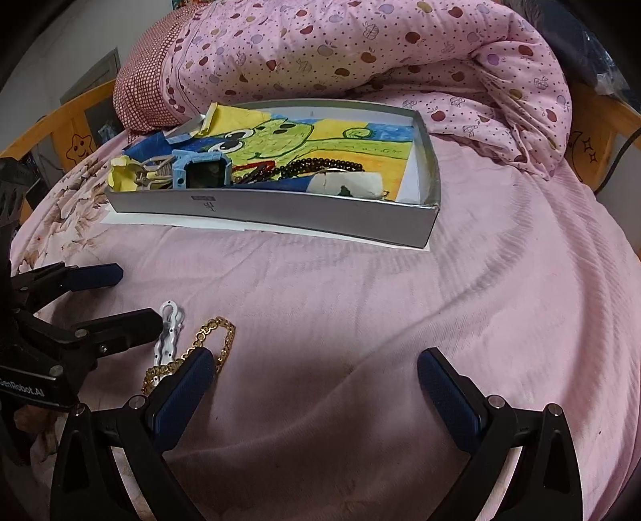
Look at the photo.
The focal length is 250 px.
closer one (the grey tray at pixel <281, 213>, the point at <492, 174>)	The grey tray at pixel <281, 213>.
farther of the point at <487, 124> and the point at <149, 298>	The point at <487, 124>.
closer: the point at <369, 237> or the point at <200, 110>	The point at <369, 237>.
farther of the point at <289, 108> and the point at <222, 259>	The point at <289, 108>.
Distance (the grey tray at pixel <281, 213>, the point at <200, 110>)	39.1 centimeters.
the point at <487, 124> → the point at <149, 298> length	41.6 centimeters.
